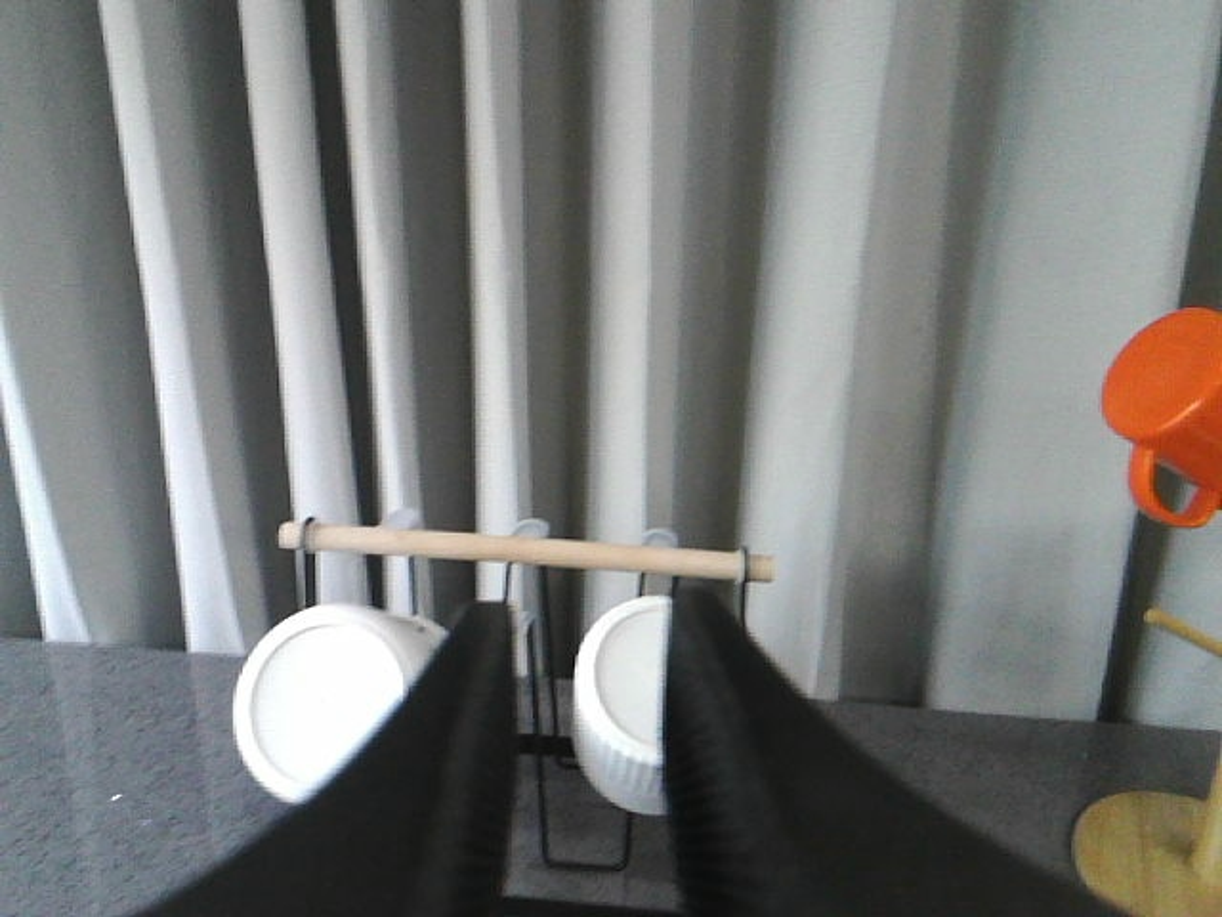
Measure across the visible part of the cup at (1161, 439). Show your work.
True span ≈ 9.0 cm
Edge pixels: (1161, 318), (1161, 520)
Span in the image = 520 - 318 = 202 px
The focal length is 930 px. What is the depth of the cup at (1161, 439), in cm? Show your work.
Depth = focal length · true span / span in the image = 930 · 9.0 / 202 = 41.4 cm
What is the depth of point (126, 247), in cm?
61.5
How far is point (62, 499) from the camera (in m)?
0.632
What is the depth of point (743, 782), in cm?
7.4
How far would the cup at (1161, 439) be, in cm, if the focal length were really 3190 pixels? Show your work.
Depth = focal length · true span / span in the image = 3190 · 9.0 / 202 = 142.1 cm
